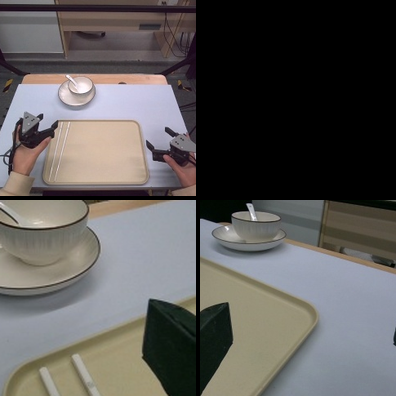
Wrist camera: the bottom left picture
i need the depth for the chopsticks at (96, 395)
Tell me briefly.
It's about 21.2 centimetres away.

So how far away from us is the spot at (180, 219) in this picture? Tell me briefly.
It's 49.3 centimetres away.

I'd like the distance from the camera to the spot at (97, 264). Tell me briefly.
Roughly 36.4 centimetres from the viewpoint.

